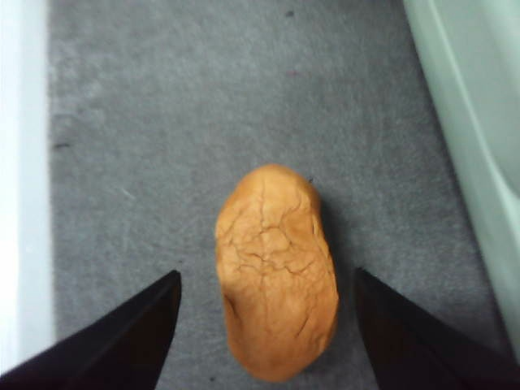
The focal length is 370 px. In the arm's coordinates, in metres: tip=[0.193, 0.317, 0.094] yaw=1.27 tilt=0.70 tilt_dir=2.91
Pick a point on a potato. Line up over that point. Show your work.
Potato: at (275, 267)
Spot straight below the gripper: (271, 287)
Offset right in the image ≈ 0.001 m
Offset up in the image ≈ 0.008 m
Image right, in the arm's axes = (cos(yaw), sin(yaw)) = (cos(1.27), sin(1.27)) = (0.296, 0.955)
Image up, in the arm's axes = (-sin(yaw), cos(yaw)) = (-0.955, 0.296)
Move = offset right × image right + offset up × image up = 0.001 × (0.296, 0.955) + 0.008 × (-0.955, 0.296) = (-0.007, 0.003) m
Goal = tip + move = (0.193, 0.317) + (-0.007, 0.003) = (0.186, 0.320) m
Distance to move = √((-0.007)² + 0.003²) = 0.008 m
Lined up already (within 0.02 m)? 0.008 < 0.02, so yes
